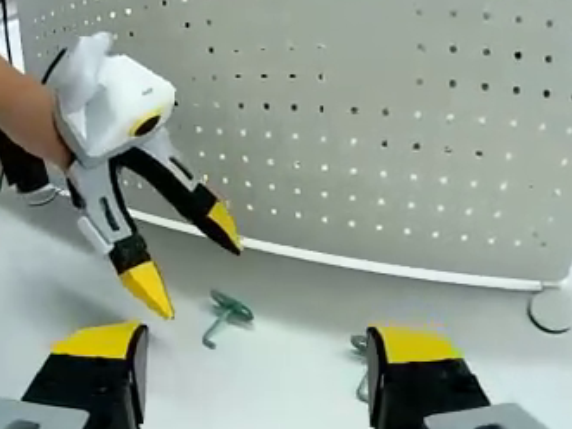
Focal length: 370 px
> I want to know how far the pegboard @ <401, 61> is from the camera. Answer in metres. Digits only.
0.247
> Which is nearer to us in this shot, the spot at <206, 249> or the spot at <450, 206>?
spot at <450, 206>
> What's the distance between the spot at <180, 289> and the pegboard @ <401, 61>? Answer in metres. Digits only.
0.276
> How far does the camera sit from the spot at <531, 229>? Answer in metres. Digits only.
0.266
